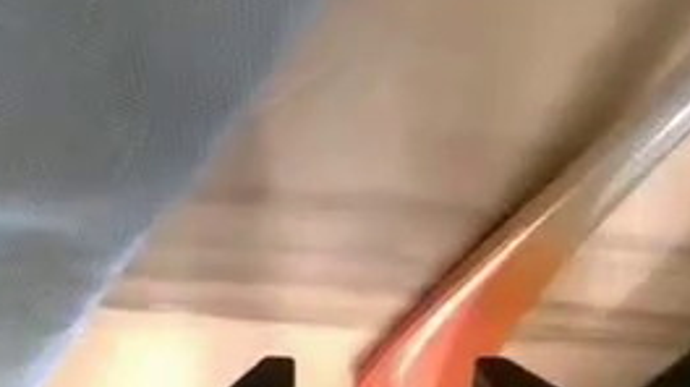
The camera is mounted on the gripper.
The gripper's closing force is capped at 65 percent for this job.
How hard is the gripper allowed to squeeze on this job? Up to 65 percent
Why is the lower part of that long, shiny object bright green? It isn't green; the lower part is orange-red.
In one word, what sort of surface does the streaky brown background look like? Wooden
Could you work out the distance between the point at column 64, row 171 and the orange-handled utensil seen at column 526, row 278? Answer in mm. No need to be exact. 65 mm
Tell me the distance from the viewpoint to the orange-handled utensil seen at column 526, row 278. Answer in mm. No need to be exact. 121 mm
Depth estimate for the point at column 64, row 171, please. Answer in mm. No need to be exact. 93 mm
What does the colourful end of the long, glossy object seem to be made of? It looks like smooth, glossy plastic.
